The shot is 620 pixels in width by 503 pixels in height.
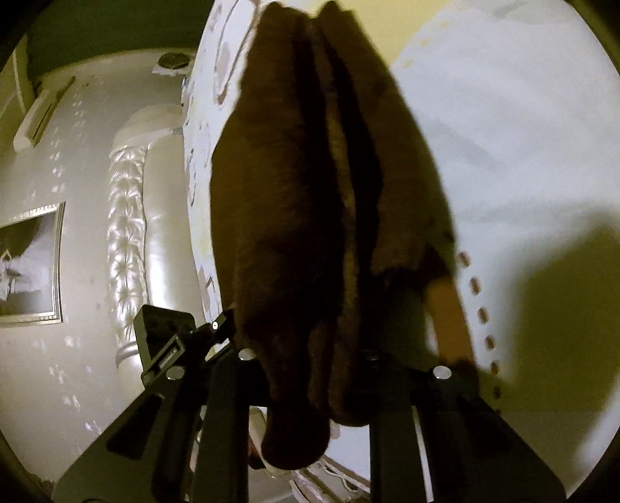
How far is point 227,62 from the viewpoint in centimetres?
32.7

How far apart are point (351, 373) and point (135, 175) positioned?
153.4 centimetres

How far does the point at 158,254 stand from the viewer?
100.5 centimetres

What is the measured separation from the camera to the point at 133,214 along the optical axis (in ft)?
3.408

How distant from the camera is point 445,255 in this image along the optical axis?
8.7 cm

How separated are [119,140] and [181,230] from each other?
3.028ft

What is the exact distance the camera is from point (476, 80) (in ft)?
0.181

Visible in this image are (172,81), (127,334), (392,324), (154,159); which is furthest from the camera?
(172,81)

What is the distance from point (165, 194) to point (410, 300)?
1.326 meters

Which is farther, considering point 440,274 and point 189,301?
point 189,301

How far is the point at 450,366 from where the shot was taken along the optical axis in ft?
0.276

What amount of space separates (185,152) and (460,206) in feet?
4.399

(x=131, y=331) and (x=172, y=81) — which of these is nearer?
(x=131, y=331)

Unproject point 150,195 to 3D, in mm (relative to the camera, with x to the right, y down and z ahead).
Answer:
(-867, -288, 1079)

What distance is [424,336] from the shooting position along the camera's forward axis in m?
0.098

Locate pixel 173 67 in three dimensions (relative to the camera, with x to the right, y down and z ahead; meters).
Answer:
(-1.268, -1.693, 1.466)

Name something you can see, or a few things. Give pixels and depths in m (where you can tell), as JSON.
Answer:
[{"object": "tufted cream headboard", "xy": [131, 216], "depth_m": 1.035}, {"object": "garment", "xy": [310, 193]}]

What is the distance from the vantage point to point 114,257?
3.141 ft
